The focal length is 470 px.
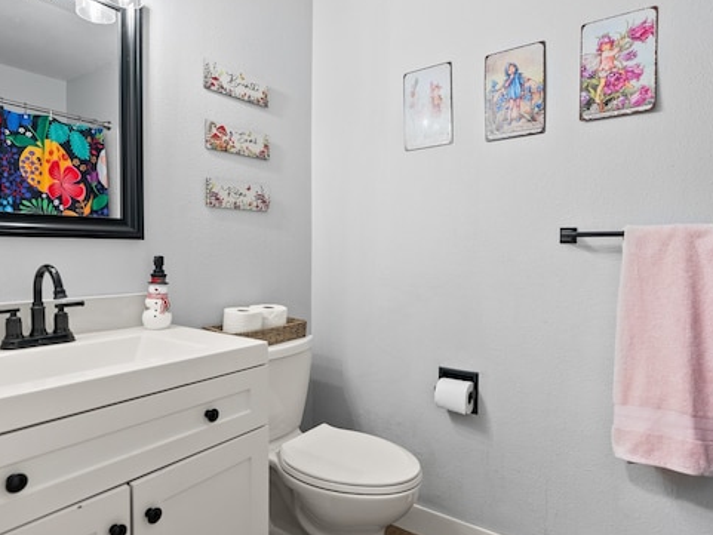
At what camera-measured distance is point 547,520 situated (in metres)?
1.66

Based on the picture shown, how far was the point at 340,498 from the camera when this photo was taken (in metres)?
1.39

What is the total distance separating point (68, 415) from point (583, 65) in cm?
172

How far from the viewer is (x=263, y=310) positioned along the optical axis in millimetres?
1759

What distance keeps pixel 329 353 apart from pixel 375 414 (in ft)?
1.14

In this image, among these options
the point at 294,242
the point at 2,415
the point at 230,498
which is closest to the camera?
the point at 2,415

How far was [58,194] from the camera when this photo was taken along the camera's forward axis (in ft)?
4.48

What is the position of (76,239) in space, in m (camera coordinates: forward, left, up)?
(1.40, 0.84, 0.09)

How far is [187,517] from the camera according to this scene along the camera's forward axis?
1.15 metres

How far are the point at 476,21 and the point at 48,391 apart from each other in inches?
69.2

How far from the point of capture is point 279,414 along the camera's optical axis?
66.9 inches

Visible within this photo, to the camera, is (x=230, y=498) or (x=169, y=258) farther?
(x=169, y=258)

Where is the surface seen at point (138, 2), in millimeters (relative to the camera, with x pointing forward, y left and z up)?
(1473, 706, 860)

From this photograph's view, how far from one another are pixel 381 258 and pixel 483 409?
0.72m

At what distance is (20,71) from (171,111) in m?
0.45

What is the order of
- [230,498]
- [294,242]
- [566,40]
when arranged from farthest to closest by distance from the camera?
[294,242] > [566,40] > [230,498]

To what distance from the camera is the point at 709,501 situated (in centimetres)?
138

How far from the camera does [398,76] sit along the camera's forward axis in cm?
192

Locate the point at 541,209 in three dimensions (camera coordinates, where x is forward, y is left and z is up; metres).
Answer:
(1.62, -0.64, 0.20)

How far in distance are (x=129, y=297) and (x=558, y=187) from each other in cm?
147

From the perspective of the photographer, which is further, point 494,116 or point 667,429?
point 494,116

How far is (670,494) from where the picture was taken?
1.43 meters

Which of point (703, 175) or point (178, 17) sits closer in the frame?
point (703, 175)
